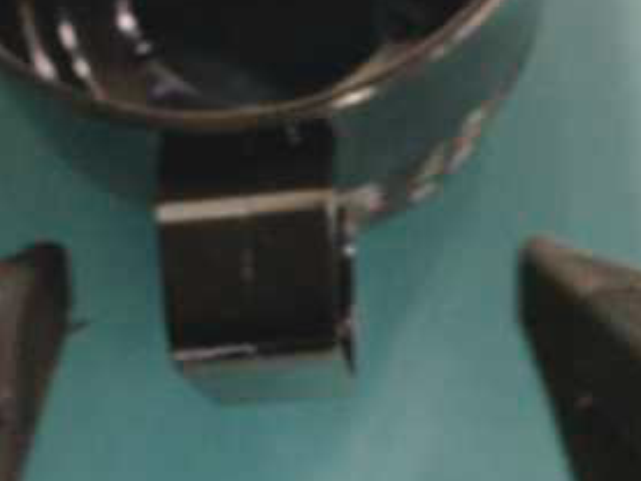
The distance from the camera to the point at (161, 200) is 13.7 centimeters.
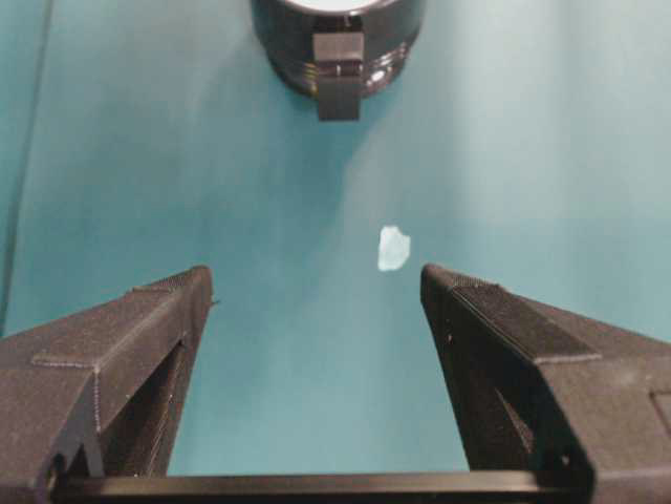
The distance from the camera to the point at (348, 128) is 28.4 centimeters.
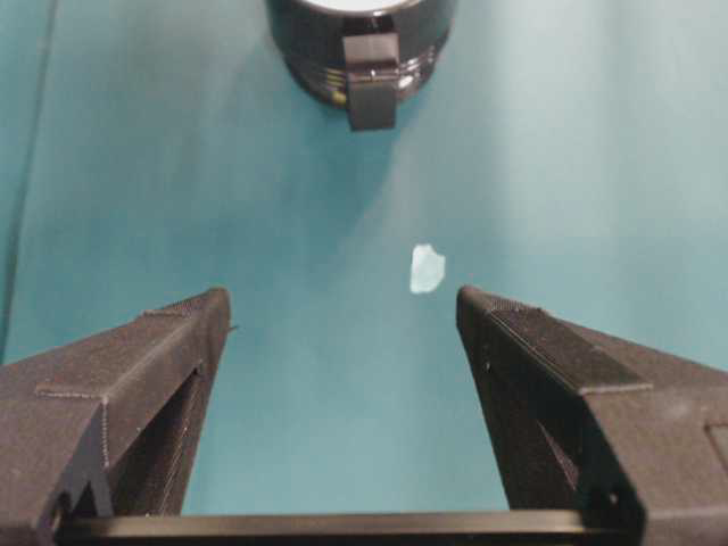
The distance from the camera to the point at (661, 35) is 29.5 centimeters.
